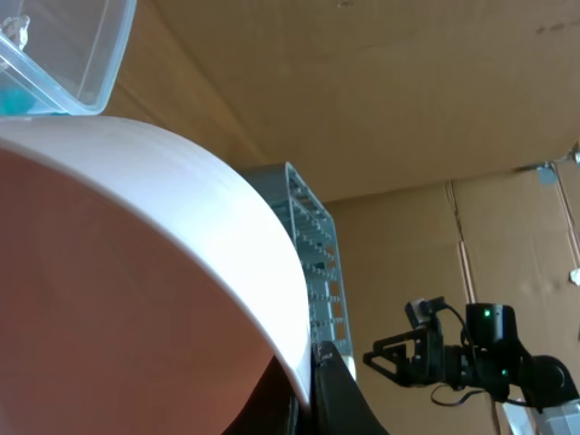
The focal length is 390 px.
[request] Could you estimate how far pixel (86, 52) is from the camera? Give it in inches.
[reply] 9.2
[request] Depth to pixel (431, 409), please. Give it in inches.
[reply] 40.4
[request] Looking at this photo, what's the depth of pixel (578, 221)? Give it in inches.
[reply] 41.2
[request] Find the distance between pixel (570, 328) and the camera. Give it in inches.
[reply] 39.1
